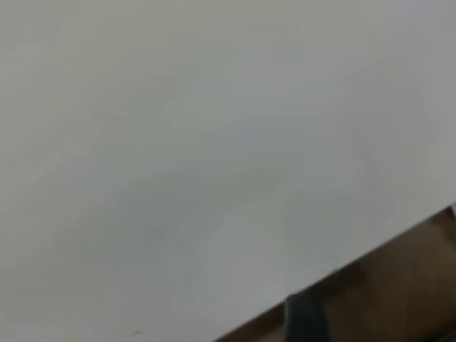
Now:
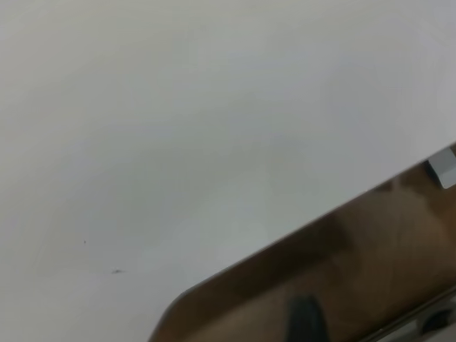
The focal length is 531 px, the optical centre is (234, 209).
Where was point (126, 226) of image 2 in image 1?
[138, 288]
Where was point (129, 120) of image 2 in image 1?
[140, 180]
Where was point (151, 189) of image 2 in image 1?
[163, 249]
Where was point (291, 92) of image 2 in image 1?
[301, 148]
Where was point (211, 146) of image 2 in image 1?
[222, 204]
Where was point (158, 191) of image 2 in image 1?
[170, 252]
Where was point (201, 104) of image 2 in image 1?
[211, 162]
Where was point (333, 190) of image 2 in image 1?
[346, 247]
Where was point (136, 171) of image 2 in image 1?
[147, 232]
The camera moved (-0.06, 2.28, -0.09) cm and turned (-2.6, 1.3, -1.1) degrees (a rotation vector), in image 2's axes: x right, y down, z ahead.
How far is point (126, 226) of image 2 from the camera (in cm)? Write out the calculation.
Match in image 1: (138, 288)
Lens distortion: small
With the camera's turn undone = (138, 288) rotated by (2.6, -1.3, 1.1) degrees = (125, 262)
Disparity in y = 262 - 226 = 36 px
Pixels from centre = 262 - 209 = 53 px
Depth = (focal length × move down - pixels from centre × move ahead) / disparity = (531 × 2.28 - 53 × (-0.09)) / 36 = (1210.68 - (-4.77)) / 36 = 1215.45 / 36 = 33.8 cm
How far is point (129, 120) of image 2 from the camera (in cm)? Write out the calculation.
Match in image 1: (140, 180)
Lens distortion: small
With the camera's turn undone = (140, 180) rotated by (2.6, -1.3, 1.1) degrees = (128, 154)
Disparity in y = 154 - 120 = 34 px
Pixels from centre = 154 - 209 = -55 px
Depth = (focal length × move down - pixels from centre × move ahead) / disparity = (531 × 2.28 - (-55) × (-0.09)) / 34 = (1210.68 - 4.95) / 34 = 1205.73 / 34 = 35.5 cm
